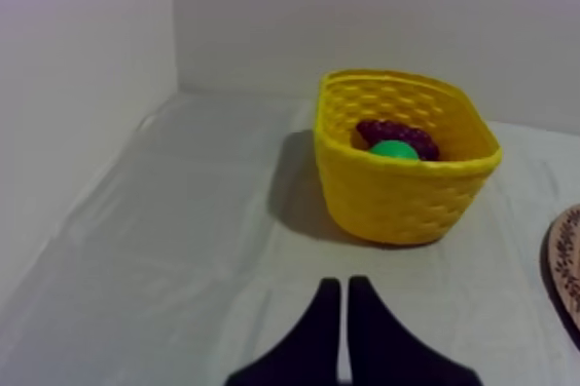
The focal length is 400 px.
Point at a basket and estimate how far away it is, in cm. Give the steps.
Position in the image: (398, 200)
Opposite edges: (315, 148), (493, 170)
Apparent size = √((493 − 315)² + (170 − 148)²) = 179 px
Physical size ≈ 16.2 cm
Depth = focal length × physical size ÷ apparent size = 400 × 16.2 ÷ 179 = 36.2 cm
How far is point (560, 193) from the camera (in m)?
0.474
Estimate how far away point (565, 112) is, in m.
0.625
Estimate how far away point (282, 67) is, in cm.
65.7
